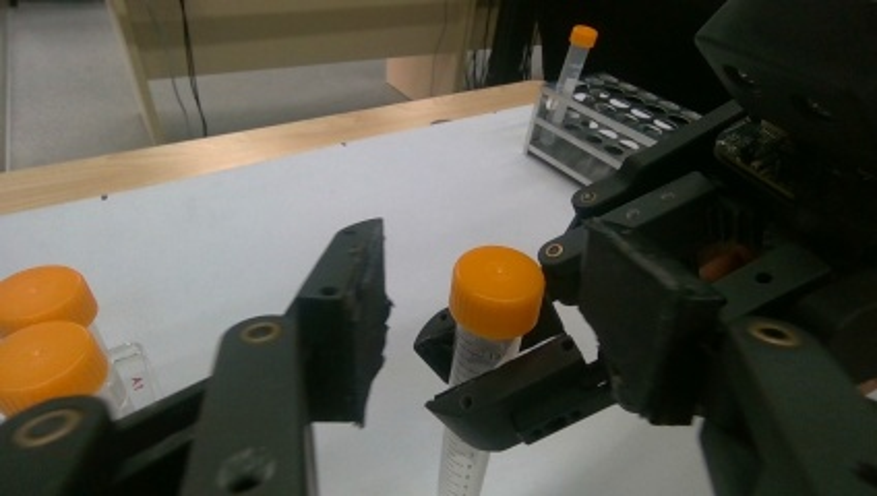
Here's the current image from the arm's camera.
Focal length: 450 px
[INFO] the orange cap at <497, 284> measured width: 2.0 cm
